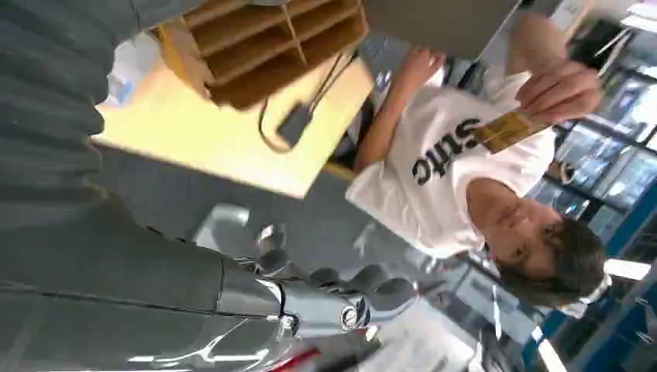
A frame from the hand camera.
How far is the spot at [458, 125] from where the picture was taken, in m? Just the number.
0.825
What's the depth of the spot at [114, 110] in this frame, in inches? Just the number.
14.0
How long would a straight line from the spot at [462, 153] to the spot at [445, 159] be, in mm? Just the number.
43
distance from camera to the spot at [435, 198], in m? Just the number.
0.832
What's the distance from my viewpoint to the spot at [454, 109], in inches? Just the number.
33.0
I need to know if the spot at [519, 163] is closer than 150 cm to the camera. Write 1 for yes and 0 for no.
1
